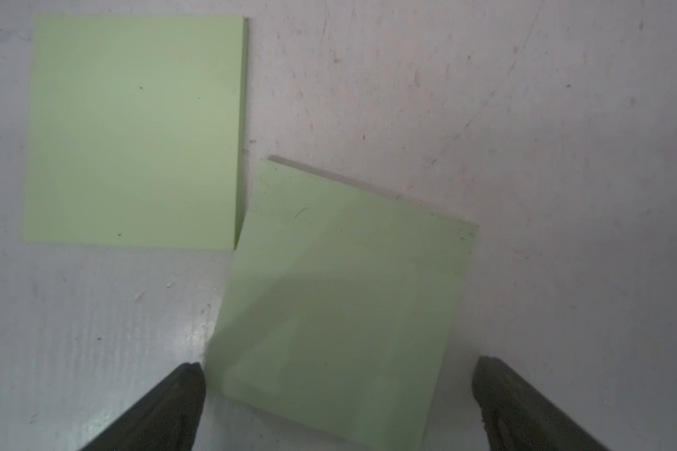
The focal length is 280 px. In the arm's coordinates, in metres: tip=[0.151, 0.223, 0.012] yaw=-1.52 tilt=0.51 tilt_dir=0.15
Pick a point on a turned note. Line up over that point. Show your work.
Turned note: pixel (338, 308)
Where the gripper would land: (327, 366)
Error right in the picture ≈ 0.004 m
Error up in the picture ≈ 0.019 m
Picture right, in the arm's axes = (cos(yaw), sin(yaw)) = (cos(-1.52), sin(-1.52)) = (0.051, -0.999)
Picture up, in the arm's axes = (-sin(yaw), cos(yaw)) = (0.999, 0.051)
Move = error right * picture right + error up * picture up = 0.004 * (0.051, -0.999) + 0.019 * (0.999, 0.051) = (0.019, -0.003) m
New position = tip + move = (0.151, 0.223) + (0.019, -0.003) = (0.170, 0.220) m
Length of the move = sqrt(0.019^2 + (-0.003)^2) = 0.019 m
Lined up before the move (within 0.02 m)? 0.019 < 0.02, so yes
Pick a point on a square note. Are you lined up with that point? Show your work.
Square note: pixel (134, 132)
Where the gripper would land: (327, 366)
Error right in the picture ≈ -0.069 m
Error up in the picture ≈ 0.076 m
Picture right, in the arm's axes = (cos(yaw), sin(yaw)) = (cos(-1.52), sin(-1.52)) = (0.051, -0.999)
Picture up, in the arm's axes = (-sin(yaw), cos(yaw)) = (0.999, 0.051)
Move = error right * picture right + error up * picture up = -0.069 * (0.051, -0.999) + 0.076 * (0.999, 0.051) = (0.072, 0.073) m
New position = tip + move = (0.151, 0.223) + (0.072, 0.073) = (0.223, 0.296) m
Length of the move = sqrt(0.072^2 + 0.073^2) = 0.103 m
Lined up (within 0.02 m)? 0.103 >= 0.02, so no
